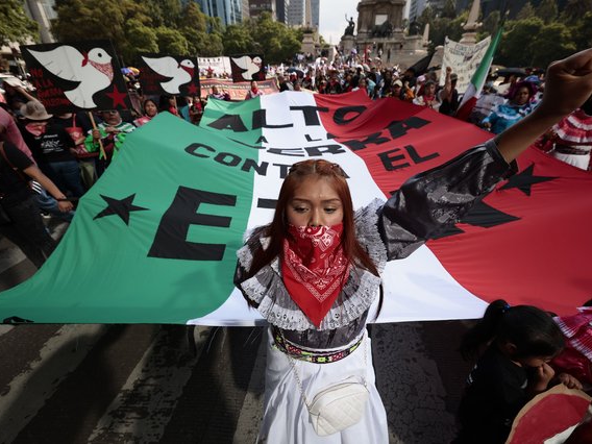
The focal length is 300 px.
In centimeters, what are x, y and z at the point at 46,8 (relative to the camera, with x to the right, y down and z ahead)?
(-3816, -3269, 4791)

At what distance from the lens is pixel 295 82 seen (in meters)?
12.7

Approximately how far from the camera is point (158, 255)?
2.39 meters

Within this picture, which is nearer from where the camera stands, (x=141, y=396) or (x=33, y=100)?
(x=141, y=396)

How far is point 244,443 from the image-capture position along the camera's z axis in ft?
6.98

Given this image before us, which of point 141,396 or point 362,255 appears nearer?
point 362,255

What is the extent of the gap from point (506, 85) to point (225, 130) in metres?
19.6

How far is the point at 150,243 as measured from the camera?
8.07 ft

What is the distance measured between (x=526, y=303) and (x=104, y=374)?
3.38 meters

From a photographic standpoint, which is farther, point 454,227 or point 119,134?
point 119,134

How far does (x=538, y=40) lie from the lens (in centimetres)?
3602

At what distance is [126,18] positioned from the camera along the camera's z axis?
3368 centimetres

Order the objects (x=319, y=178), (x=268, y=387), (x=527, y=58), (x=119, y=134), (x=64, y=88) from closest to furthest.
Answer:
(x=319, y=178) < (x=268, y=387) < (x=64, y=88) < (x=119, y=134) < (x=527, y=58)

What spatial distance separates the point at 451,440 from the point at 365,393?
57.3 inches

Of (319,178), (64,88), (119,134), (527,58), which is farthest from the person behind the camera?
(527,58)

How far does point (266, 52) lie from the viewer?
192 feet

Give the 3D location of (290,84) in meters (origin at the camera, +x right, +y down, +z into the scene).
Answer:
(-0.25, -6.70, 14.73)

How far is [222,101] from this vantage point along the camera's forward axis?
19.8 ft

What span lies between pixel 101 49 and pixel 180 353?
380 centimetres

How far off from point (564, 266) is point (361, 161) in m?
2.35

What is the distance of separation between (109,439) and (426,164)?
12.4 feet

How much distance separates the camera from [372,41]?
159 ft

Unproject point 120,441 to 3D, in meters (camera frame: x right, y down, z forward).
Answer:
(-1.23, 1.54, 2.16)
